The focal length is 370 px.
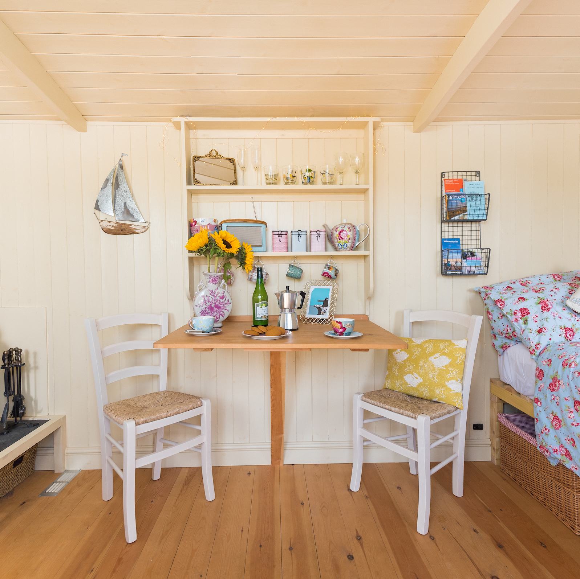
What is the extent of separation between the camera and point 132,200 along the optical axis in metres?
2.26

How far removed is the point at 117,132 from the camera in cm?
226

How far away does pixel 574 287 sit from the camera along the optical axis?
203cm

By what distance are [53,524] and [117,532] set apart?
343 mm

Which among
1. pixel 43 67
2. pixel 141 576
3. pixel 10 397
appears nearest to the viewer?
pixel 141 576

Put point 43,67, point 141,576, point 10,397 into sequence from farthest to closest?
point 10,397 > point 43,67 > point 141,576

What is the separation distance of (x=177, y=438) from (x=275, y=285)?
45.1 inches

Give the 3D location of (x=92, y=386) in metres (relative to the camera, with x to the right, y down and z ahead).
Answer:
(-1.23, 0.61, 2.30)

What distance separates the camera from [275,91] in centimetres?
198

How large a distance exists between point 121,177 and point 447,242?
205 cm

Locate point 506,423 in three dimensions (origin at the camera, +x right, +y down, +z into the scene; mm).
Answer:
(1264, 786, 2154)

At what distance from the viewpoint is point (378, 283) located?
7.69 feet

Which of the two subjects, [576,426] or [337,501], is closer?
[576,426]

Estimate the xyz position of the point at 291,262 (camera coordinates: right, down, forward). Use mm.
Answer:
(9, -173, 2328)

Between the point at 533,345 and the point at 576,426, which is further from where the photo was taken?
the point at 533,345

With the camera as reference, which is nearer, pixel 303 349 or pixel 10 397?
pixel 303 349

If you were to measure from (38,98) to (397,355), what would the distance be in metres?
2.44

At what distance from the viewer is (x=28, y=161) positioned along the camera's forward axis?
222 cm

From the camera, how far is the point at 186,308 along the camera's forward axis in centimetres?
230

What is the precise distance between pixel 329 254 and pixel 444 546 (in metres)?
1.48

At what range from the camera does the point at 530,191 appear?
2334mm

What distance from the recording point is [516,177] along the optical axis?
7.63ft

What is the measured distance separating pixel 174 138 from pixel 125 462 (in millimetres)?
1826
